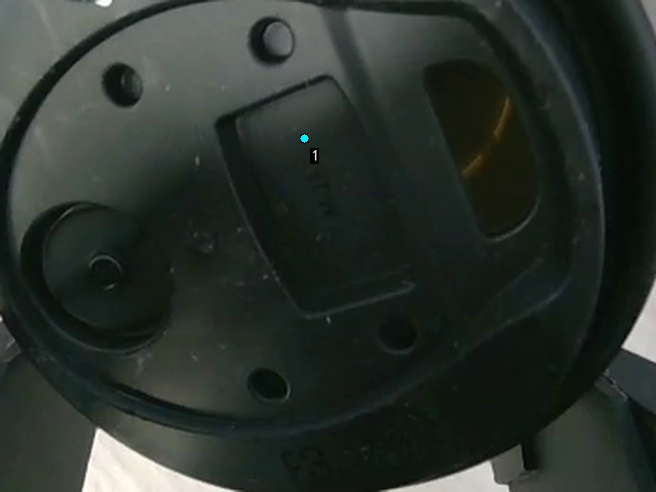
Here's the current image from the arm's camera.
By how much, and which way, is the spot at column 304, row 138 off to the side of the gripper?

0.3cm right

